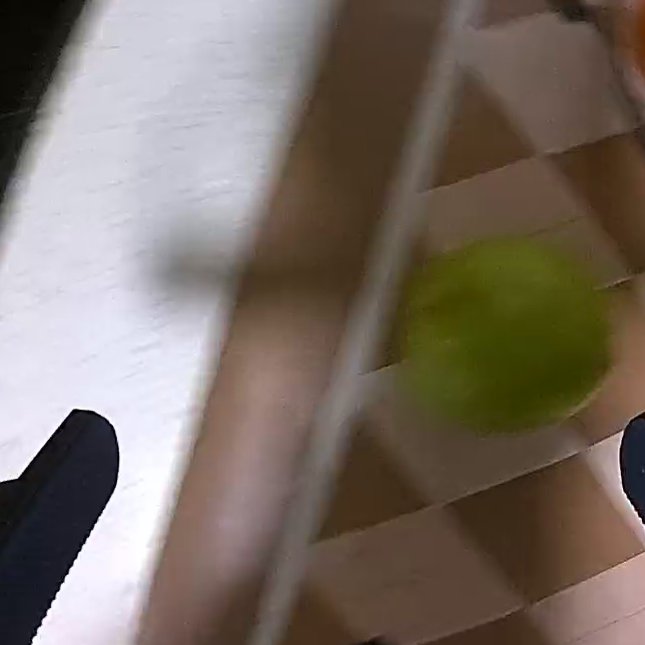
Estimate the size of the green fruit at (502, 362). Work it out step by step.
Physical span ≈ 5.0 cm
Edges: (501, 432), (506, 235)
Span in the image = √((506 − 501)² + (432 − 235)²) = 197 px
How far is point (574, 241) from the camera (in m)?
0.192
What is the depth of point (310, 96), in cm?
19.7
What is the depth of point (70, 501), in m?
0.086
